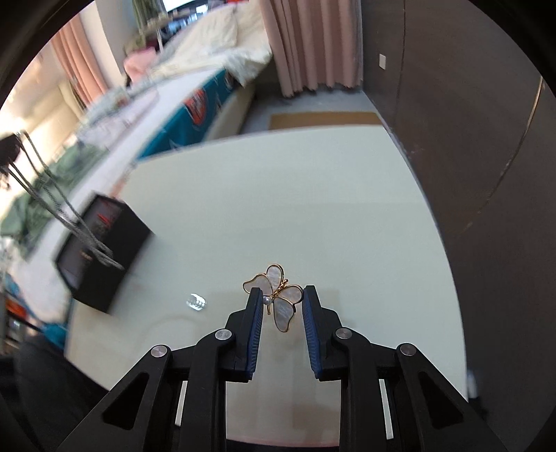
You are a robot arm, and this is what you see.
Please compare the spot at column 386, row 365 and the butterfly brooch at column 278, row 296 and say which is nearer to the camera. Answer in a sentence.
The spot at column 386, row 365 is nearer.
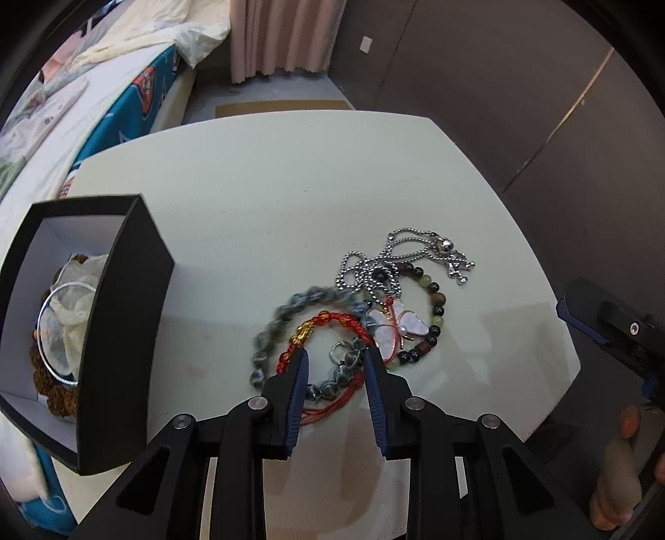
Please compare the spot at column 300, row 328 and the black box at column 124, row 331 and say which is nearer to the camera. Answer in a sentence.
The black box at column 124, row 331 is nearer.
